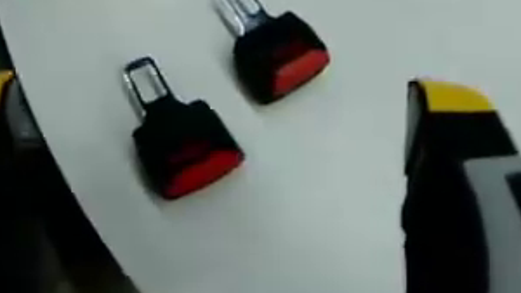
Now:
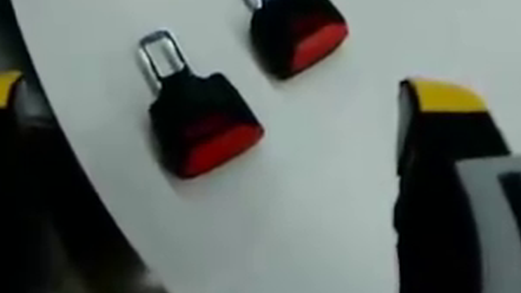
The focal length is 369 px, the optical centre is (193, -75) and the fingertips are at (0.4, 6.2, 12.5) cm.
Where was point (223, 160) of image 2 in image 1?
[205, 182]
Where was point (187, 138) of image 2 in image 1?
[170, 162]
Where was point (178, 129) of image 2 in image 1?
[161, 153]
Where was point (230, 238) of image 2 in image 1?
[213, 255]
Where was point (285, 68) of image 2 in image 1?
[267, 94]
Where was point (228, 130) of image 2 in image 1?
[210, 154]
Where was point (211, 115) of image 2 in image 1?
[193, 140]
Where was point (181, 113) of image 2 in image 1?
[165, 138]
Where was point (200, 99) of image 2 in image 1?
[183, 125]
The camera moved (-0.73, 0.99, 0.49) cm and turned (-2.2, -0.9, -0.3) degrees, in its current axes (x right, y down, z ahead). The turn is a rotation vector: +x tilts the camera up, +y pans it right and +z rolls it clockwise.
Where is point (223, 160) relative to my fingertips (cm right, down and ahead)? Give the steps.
Same point in image 1: (205, 182)
Lens distortion: too large to triangulate
Estimated depth ≈ 16.5 cm
Right of the camera ≈ 1.5 cm
Down from the camera ≈ 12.3 cm
From the fingertips = (right, down, depth) - fingertips = (1.5, 12.3, 16.5) - (0.4, 6.2, 12.5) = (1.1, 6.1, 4.0) cm
If I closed now, would that point be between the fingertips? no
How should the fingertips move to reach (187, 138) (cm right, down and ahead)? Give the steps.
Same point in image 1: (170, 162)
Lens distortion: too large to triangulate
Estimated depth ≈ 16.4 cm
Right of the camera ≈ -0.3 cm
Down from the camera ≈ 10.7 cm
From the fingertips = (right, down, depth) - fingertips = (-0.3, 10.7, 16.4) - (0.4, 6.2, 12.5) = (-0.7, 4.5, 3.9) cm
If I closed now, would that point be between the fingertips? no
